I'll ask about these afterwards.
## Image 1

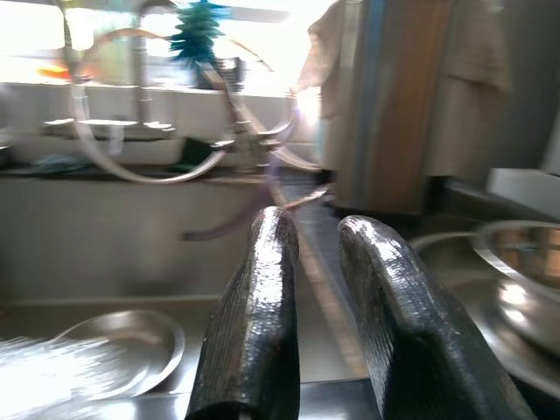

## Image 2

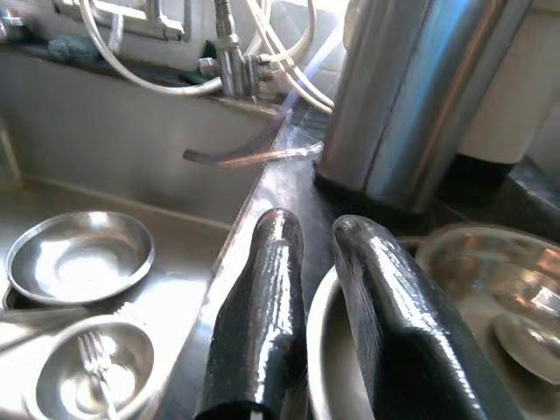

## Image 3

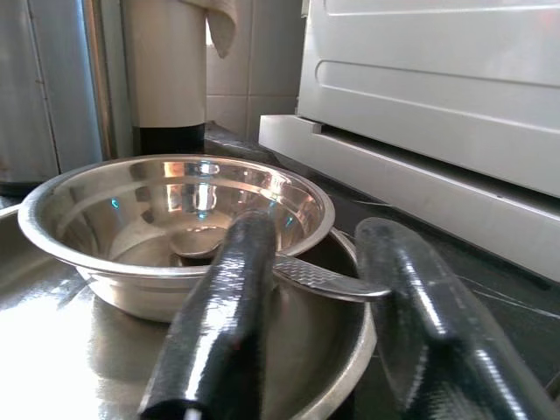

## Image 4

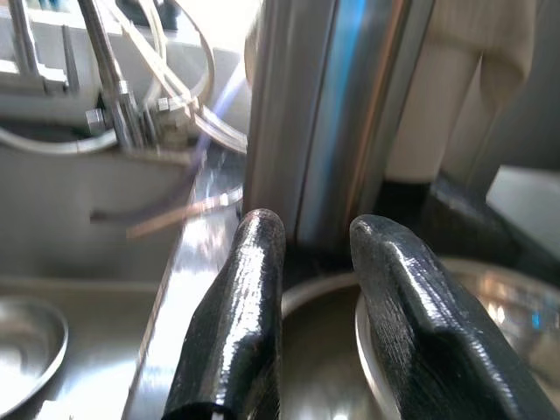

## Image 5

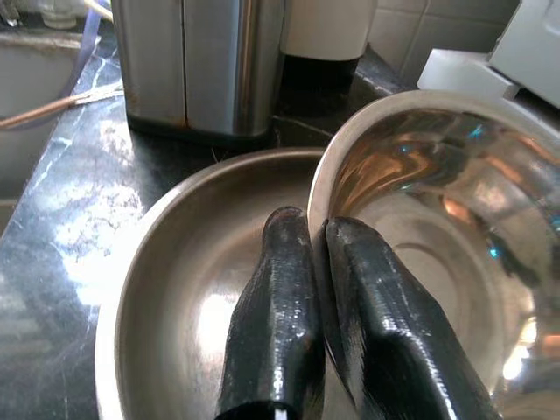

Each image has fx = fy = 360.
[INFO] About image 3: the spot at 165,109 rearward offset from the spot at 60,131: 0.145 m
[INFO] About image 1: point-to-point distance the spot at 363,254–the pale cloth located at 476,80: 0.504 m
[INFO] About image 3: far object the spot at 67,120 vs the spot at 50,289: the spot at 67,120
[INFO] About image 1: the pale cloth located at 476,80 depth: 0.476 m
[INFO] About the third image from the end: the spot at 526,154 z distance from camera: 0.287 m
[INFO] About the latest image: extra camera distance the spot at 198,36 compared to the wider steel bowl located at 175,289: 0.062 m
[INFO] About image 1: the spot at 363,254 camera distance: 0.078 m
